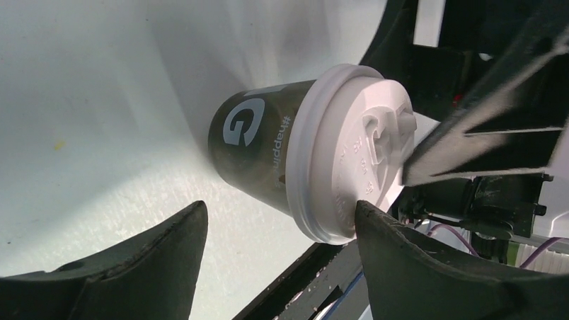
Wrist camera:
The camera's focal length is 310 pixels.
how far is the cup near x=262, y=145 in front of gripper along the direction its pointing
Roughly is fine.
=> About 2 centimeters
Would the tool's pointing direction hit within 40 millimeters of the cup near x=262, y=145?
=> Yes
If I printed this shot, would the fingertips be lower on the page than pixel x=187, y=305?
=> No
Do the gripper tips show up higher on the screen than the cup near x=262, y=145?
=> No
